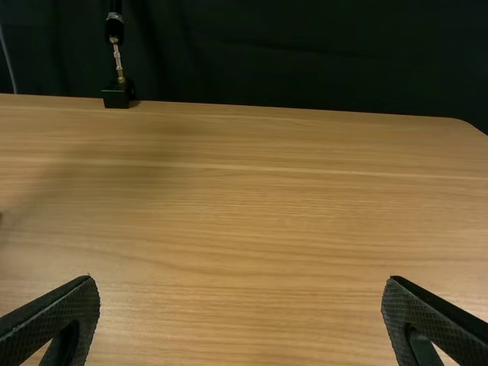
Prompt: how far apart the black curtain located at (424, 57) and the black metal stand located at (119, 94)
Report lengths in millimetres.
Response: 627 mm.

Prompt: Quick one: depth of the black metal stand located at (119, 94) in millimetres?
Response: 550 mm.

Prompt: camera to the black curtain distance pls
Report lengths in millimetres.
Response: 618 mm.

